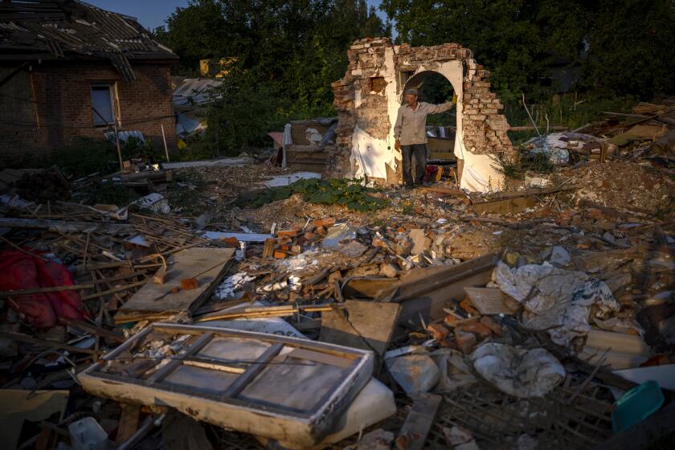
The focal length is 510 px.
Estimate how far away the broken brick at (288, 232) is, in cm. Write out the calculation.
Edges: (276, 235), (301, 230)
True size ≈ 36.8 cm
Size in the image = √((301 - 276)² + (235 - 230)²) = 25 px
Depth = focal length · true size / size in the image = 510 · 36.8 / 25 = 750.7 cm
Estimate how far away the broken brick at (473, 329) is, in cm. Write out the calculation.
Edges: (460, 324), (492, 334)
True size ≈ 32.5 cm
Size in the image = √((492 - 460)² + (334 - 324)²) = 34 px
Depth = focal length · true size / size in the image = 510 · 32.5 / 34 = 487.5 cm
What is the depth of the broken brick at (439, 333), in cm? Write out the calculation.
Edges: (428, 324), (446, 338)
True size ≈ 21.7 cm
Size in the image = √((446 - 428)² + (338 - 324)²) = 23 px
Depth = focal length · true size / size in the image = 510 · 21.7 / 23 = 481.2 cm
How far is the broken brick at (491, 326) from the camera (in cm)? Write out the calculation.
Edges: (482, 316), (501, 333)
True size ≈ 24.7 cm
Size in the image = √((501 - 482)² + (333 - 316)²) = 25 px
Depth = focal length · true size / size in the image = 510 · 24.7 / 25 = 503.9 cm
